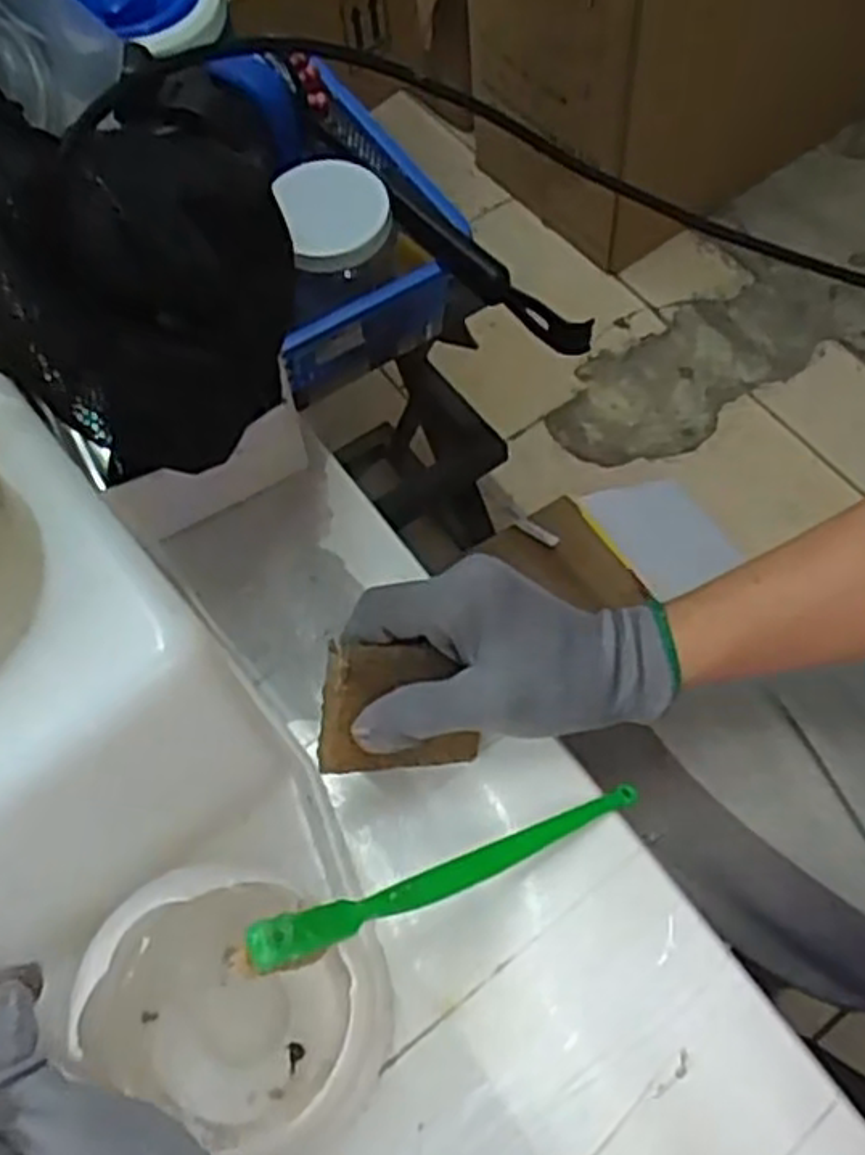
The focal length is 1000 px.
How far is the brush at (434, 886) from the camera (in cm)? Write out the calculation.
Edge pixels: (230, 957), (627, 808)
Actual span across the view ~ 15.5 cm
Apparent span = sqrt((627 - 230)**2 + (957 - 808)**2) = 424 px
Depth = focal length * actual span / apparent span = 1000 * 15.5 / 424 = 36.6 cm
